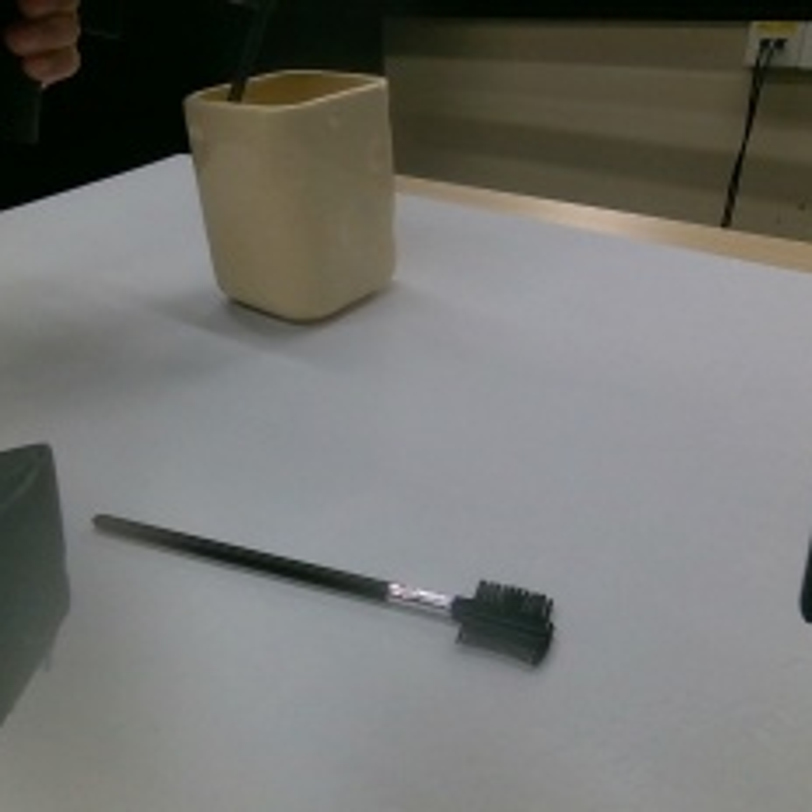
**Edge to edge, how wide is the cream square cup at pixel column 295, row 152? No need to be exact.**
The cream square cup at pixel column 295, row 152 has a width of 10 cm.

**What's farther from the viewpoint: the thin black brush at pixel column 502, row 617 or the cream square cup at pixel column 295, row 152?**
Of the pair the thin black brush at pixel column 502, row 617 and the cream square cup at pixel column 295, row 152, the one farther out is the cream square cup.

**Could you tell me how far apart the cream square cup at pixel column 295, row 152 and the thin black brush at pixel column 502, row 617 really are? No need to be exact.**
The straight-line distance between the cream square cup at pixel column 295, row 152 and the thin black brush at pixel column 502, row 617 is 23 cm.

